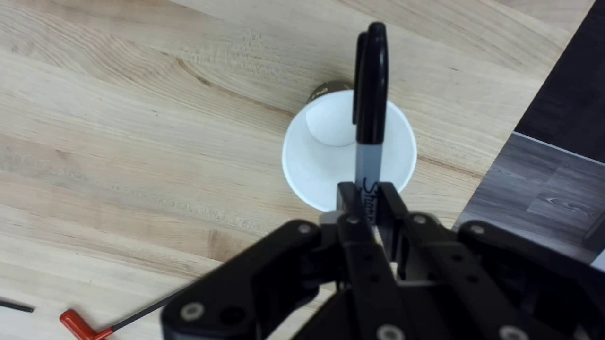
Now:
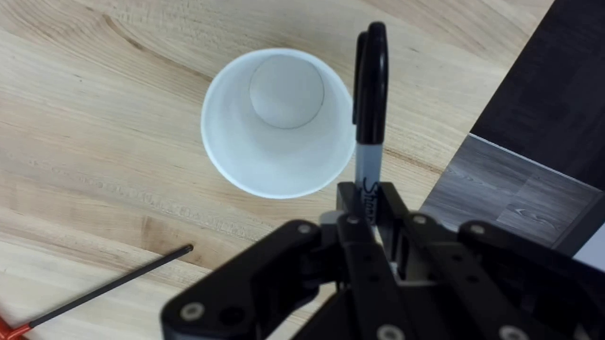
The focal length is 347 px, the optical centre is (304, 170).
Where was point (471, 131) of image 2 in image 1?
hidden
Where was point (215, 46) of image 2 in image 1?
[273, 78]
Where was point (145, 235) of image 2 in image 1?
[212, 246]
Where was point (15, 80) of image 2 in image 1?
[102, 118]
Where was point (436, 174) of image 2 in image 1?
[477, 179]
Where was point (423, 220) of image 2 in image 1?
on the gripper
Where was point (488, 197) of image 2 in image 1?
[517, 187]
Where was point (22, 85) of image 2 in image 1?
[107, 122]
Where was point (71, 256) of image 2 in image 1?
[146, 267]
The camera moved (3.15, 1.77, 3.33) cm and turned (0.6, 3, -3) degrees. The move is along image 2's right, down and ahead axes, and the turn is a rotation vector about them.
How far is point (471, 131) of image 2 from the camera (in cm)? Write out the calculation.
Match in image 1: hidden, so can't triangulate
Estimated depth ≈ 123.6 cm
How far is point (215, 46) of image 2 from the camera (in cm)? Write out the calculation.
Match in image 1: (273, 78)
Lens distortion: small
Corrected for the turn = (273, 78) rotated by (-0.6, -3, 3) degrees = (259, 79)
Disparity in x = 259 - 215 = 44 px
Pixels from centre = 259 - 304 = -45 px
Depth = (focal length × move right - pixels from centre × move ahead) / disparity = (347 × 3.15 - (-45) × 3.33) / 44 = (1093.05 - (-149.85)) / 44 = 1242.9 / 44 = 28.2 cm
